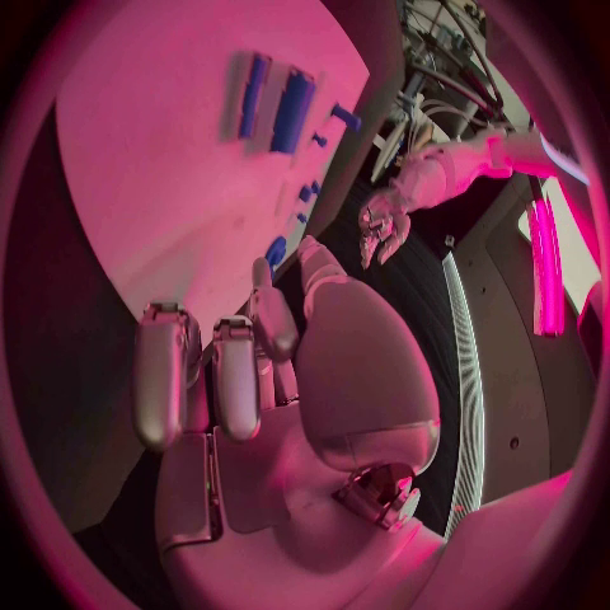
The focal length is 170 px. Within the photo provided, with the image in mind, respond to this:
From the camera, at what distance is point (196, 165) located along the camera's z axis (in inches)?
3.80

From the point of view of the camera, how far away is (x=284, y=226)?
31.9cm

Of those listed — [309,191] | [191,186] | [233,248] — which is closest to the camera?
[191,186]

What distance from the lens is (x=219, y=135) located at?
3.77 inches

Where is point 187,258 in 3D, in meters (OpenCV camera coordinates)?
(-0.110, -0.036, 0.143)

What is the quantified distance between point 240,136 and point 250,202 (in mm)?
87

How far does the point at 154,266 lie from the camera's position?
0.11 meters

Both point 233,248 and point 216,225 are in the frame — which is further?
point 233,248

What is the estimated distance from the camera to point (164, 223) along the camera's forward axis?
99mm

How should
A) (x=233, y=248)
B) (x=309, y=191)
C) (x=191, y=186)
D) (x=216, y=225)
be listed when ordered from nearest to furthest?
(x=191, y=186) → (x=216, y=225) → (x=233, y=248) → (x=309, y=191)

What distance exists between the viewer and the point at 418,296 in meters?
1.59

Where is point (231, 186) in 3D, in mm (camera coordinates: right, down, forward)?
(-67, -92, 143)

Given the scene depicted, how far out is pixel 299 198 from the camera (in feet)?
0.96

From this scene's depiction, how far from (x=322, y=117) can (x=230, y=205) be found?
0.520 ft

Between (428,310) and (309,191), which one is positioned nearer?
(309,191)

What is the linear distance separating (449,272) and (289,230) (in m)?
3.25

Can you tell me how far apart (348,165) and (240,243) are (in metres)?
0.44

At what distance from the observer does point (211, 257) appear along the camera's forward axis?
0.583 feet

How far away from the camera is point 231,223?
177 mm

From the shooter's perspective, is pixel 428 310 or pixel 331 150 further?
pixel 428 310

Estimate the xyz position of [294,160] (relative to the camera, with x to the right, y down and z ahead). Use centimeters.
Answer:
(-0.8, -15.7, 20.1)

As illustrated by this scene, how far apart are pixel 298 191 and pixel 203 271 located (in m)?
0.19

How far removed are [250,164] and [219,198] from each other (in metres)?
0.04
